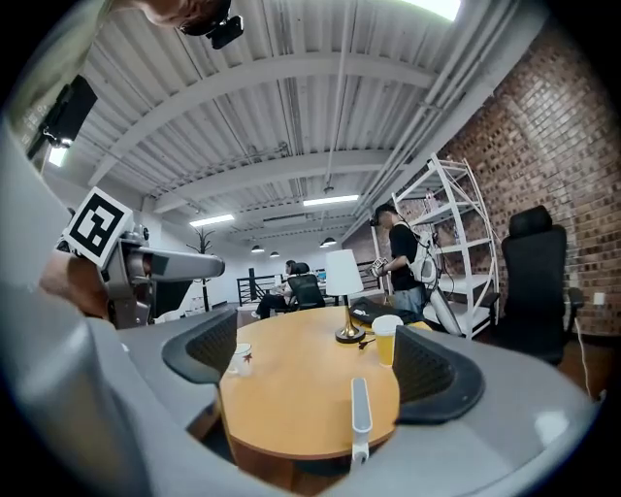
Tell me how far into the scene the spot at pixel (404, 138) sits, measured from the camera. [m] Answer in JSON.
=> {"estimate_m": 1.476}
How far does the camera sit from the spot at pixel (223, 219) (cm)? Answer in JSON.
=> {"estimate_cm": 287.1}
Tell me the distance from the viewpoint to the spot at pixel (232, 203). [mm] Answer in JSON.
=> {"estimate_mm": 3363}
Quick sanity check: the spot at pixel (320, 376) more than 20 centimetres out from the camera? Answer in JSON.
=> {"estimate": true}
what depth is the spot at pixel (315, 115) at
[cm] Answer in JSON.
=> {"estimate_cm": 150.9}
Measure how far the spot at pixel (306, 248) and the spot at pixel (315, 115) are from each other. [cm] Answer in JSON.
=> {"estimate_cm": 367.8}
